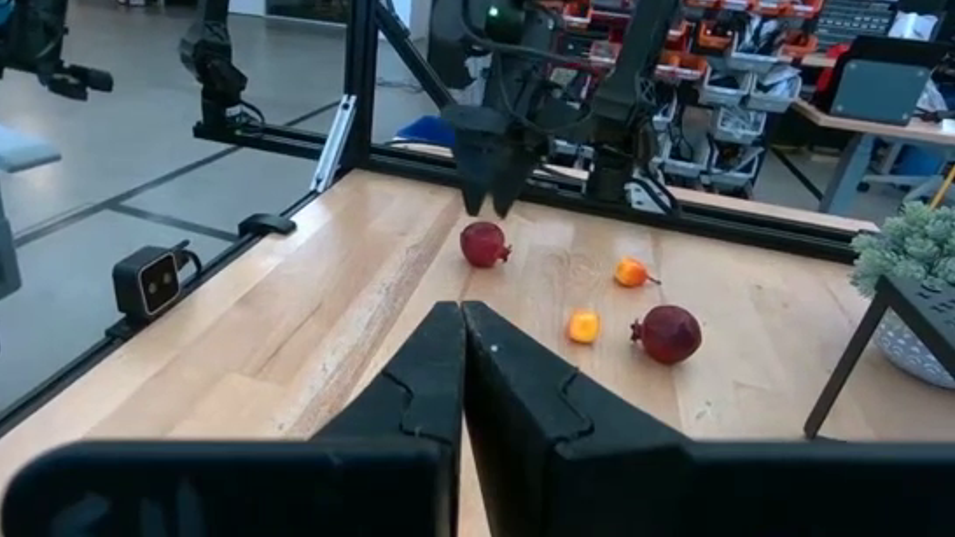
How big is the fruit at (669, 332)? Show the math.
Actual span ≈ 4.8 cm
Edge pixels: (648, 354), (688, 313)
Span in pixels = √((688 - 648)² + (354 - 313)²) = 57 px
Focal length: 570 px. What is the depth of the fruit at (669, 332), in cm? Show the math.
Depth = focal length × actual span / span in pixels = 570 × 4.8 / 57 = 48.0 cm
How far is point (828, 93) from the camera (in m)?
2.03
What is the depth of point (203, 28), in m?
0.82
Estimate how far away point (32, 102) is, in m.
3.84
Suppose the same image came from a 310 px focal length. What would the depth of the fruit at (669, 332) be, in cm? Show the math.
Depth = focal length × actual span / span in pixels = 310 × 4.8 / 57 = 26.1 cm
